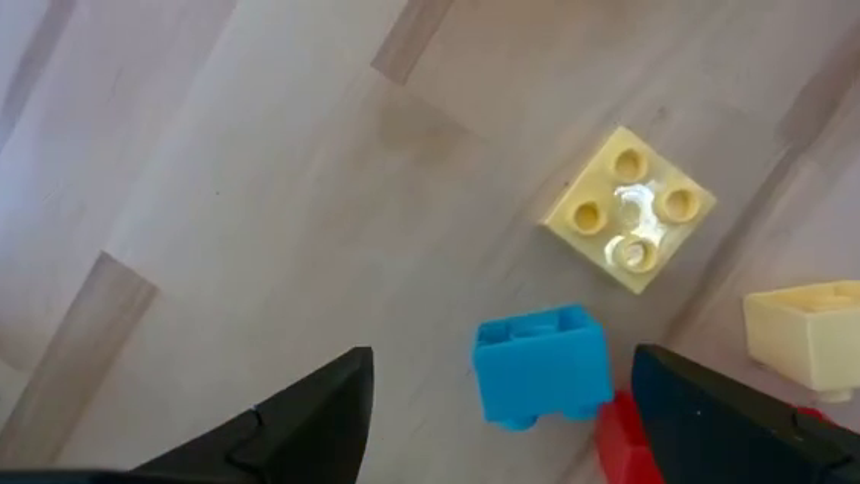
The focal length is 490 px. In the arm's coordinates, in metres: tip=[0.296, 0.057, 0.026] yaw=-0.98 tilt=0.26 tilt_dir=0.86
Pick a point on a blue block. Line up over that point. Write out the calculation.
Blue block: at (541, 366)
Going straight down, the gripper lands at: (505, 352)
Gap right in the image ~ 0.009 m
Gap up in the image ~ -0.003 m
Image right, in the arm's axes = (cos(yaw), sin(yaw)) = (cos(-0.98), sin(-0.98)) = (0.557, -0.830)
Image up, in the arm's axes = (-sin(yaw), cos(yaw)) = (0.830, 0.557)
Move = gap right * image right + gap up * image up = 0.009 * (0.557, -0.830) + (-0.003) * (0.830, 0.557) = (0.003, -0.009) m
New position = tip + move = (0.296, 0.057) + (0.003, -0.009) = (0.299, 0.048) m
Distance to move = sqrt(0.003**2 + (-0.009)**2) = 0.009 m
Already lined up (within 0.02 m)? 0.009 < 0.02, so yes
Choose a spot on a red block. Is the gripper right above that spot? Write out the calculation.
Red block: at (626, 455)
Going straight down, the gripper lands at: (505, 352)
Gap right in the image ~ 0.031 m
Gap up in the image ~ -0.028 m
Image right, in the arm's axes = (cos(yaw), sin(yaw)) = (cos(-0.98), sin(-0.98)) = (0.557, -0.830)
Image up, in the arm's axes = (-sin(yaw), cos(yaw)) = (0.830, 0.557)
Move = gap right * image right + gap up * image up = 0.031 * (0.557, -0.830) + (-0.028) * (0.830, 0.557) = (-0.006, -0.041) m
New position = tip + move = (0.296, 0.057) + (-0.006, -0.041) = (0.290, 0.016) m
Distance to move = sqrt((-0.006)**2 + (-0.041)**2) = 0.041 m
Lined up (within 0.02 m)? 0.041 >= 0.02, so no
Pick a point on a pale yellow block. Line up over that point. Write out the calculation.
Pale yellow block: at (844, 335)
Going straight down, the gripper lands at: (505, 352)
Gap right in the image ~ 0.079 m
Gap up in the image ~ 0.005 m
Image right, in the arm's axes = (cos(yaw), sin(yaw)) = (cos(-0.98), sin(-0.98)) = (0.557, -0.830)
Image up, in the arm's axes = (-sin(yaw), cos(yaw)) = (0.830, 0.557)
Move = gap right * image right + gap up * image up = 0.079 * (0.557, -0.830) + 0.005 * (0.830, 0.557) = (0.048, -0.063) m
New position = tip + move = (0.296, 0.057) + (0.048, -0.063) = (0.344, -0.006) m
Distance to move = sqrt(0.048**2 + (-0.063)**2) = 0.079 m
Already lined up (within 0.02 m)? 0.079 >= 0.02, so no
